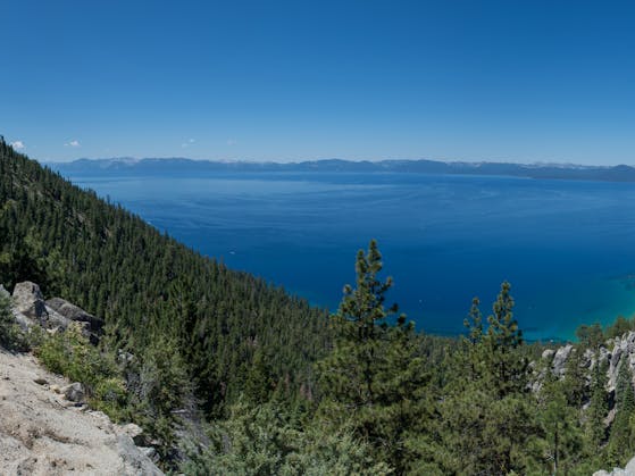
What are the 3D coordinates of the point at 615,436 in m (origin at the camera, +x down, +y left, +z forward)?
(14.48, -21.35, 35.65)

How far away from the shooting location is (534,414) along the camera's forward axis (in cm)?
2176

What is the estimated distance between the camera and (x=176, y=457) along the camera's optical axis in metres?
16.5

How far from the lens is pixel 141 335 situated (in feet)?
255

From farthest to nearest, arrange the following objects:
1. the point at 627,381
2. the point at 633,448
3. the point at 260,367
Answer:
the point at 627,381 → the point at 260,367 → the point at 633,448

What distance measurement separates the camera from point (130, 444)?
1332 centimetres

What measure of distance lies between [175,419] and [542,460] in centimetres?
1410

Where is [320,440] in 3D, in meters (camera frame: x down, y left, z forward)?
(4.78, -0.25, 13.51)

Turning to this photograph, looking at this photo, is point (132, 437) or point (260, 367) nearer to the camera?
point (132, 437)

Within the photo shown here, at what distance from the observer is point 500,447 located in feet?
64.4

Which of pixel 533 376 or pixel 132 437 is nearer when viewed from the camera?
pixel 132 437

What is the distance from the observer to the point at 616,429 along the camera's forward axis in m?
41.8

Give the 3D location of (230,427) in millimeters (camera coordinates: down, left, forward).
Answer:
(3801, 1538, 11959)

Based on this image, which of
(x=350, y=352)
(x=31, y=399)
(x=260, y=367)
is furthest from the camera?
(x=260, y=367)

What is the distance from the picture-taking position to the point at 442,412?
20.9 meters

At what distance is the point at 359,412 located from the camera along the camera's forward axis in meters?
20.8

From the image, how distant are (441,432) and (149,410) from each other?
10015 millimetres

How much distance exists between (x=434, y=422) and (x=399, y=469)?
7.07ft

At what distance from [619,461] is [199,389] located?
2377 cm

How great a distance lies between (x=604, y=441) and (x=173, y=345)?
45.3 metres

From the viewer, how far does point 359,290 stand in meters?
21.9

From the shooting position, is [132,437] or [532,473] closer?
[132,437]

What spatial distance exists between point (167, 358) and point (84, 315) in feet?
23.2
